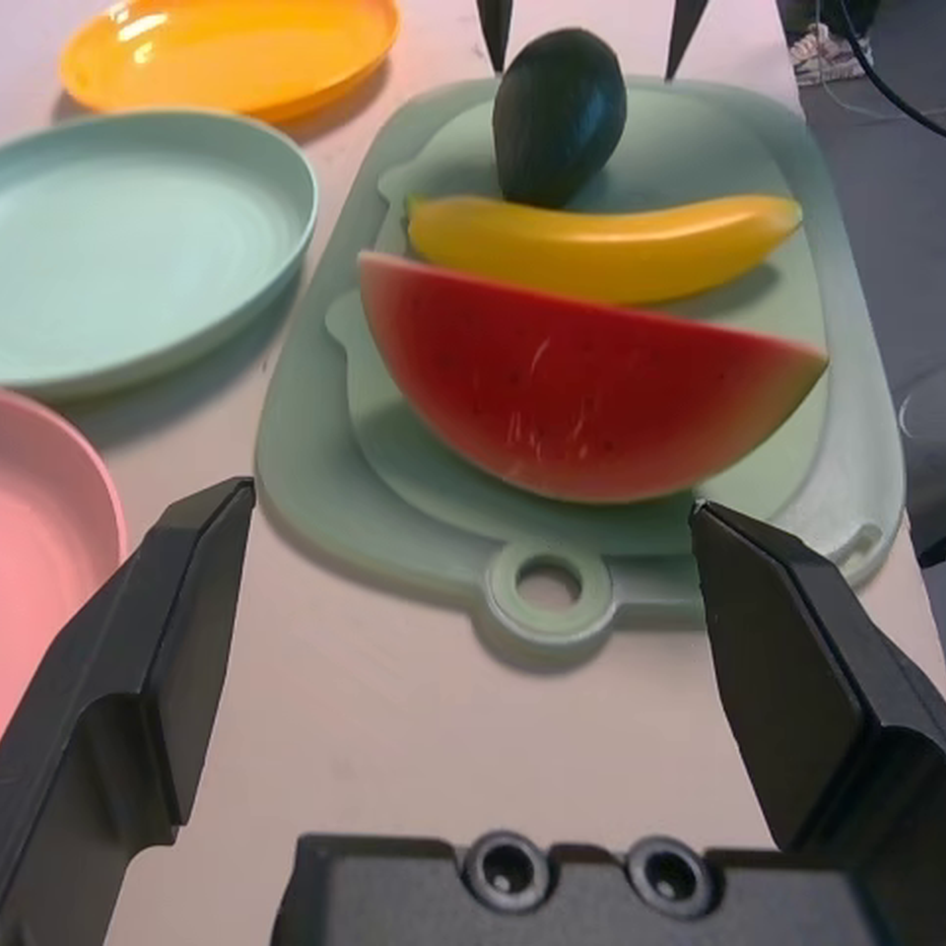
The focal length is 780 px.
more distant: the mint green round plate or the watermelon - The mint green round plate.
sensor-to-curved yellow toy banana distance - 28 cm.
